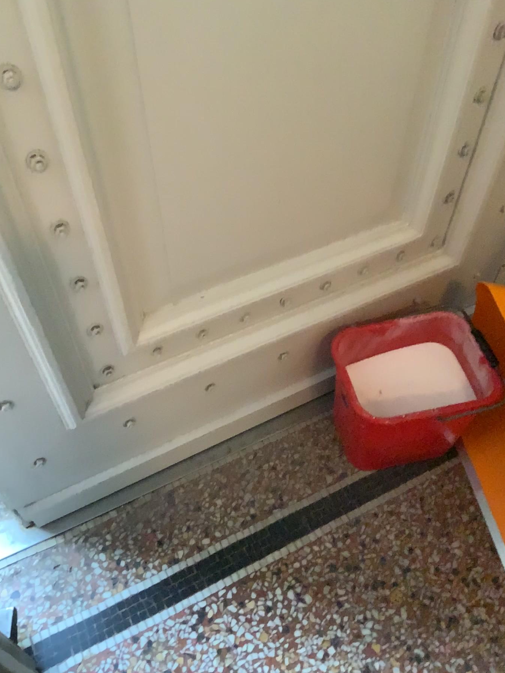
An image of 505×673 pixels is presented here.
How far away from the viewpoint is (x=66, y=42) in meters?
0.62

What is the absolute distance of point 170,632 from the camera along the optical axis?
113 cm

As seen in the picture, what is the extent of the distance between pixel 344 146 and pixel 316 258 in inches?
8.8

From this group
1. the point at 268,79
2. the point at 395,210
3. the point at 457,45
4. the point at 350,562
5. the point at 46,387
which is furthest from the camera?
the point at 350,562

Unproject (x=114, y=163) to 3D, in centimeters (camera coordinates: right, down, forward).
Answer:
(-18, -22, 77)

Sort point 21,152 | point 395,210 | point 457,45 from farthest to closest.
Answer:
point 395,210 > point 457,45 > point 21,152

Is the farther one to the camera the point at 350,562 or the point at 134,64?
the point at 350,562

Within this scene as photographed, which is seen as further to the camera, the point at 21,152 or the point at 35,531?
the point at 35,531

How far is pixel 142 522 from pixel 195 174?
30.1 inches

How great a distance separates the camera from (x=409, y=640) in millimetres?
1117

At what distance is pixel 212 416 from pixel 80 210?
2.09 feet

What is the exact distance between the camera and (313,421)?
141cm

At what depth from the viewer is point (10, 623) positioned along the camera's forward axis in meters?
1.13

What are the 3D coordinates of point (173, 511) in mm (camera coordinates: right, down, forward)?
(-169, 373, 1278)

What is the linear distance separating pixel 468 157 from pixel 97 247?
70 cm

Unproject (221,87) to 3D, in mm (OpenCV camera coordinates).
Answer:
(-40, -318, 759)

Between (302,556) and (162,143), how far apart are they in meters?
0.85

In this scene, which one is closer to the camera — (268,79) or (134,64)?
(134,64)

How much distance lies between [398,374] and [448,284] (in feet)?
0.94

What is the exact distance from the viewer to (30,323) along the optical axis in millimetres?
842

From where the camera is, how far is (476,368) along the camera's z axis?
1200 millimetres

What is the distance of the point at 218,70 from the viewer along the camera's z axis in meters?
0.74

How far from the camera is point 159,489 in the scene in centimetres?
131
